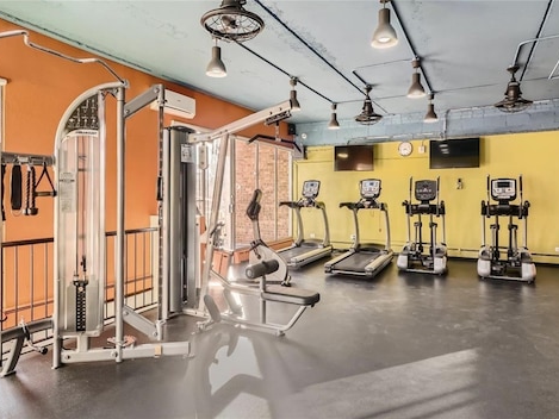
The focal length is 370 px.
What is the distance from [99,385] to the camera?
273cm

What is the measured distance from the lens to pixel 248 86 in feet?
21.4

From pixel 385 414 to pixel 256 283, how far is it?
10.9 ft

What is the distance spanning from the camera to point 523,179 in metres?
7.27

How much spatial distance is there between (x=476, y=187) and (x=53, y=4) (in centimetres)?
765

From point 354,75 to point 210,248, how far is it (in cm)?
381

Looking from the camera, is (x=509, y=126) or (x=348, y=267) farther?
(x=509, y=126)

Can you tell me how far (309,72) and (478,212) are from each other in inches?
184

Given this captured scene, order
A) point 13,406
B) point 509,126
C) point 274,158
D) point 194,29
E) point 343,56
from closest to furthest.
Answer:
point 13,406
point 194,29
point 343,56
point 509,126
point 274,158

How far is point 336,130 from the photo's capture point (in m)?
9.53

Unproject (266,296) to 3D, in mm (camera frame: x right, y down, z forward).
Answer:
(-126, 861, 3647)

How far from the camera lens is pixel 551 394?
8.29ft

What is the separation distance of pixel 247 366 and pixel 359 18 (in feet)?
12.1

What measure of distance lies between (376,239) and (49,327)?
6.95 m

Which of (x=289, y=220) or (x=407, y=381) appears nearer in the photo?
(x=407, y=381)

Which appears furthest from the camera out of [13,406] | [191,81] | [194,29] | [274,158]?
[274,158]

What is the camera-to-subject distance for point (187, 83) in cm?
635

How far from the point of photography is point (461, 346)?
3.36m

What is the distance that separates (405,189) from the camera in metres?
8.37

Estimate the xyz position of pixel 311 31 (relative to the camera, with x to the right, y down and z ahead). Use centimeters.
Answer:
(38, -210, 435)

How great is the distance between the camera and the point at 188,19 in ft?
13.3

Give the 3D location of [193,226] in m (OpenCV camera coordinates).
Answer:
(-0.97, 0.20, 4.25)
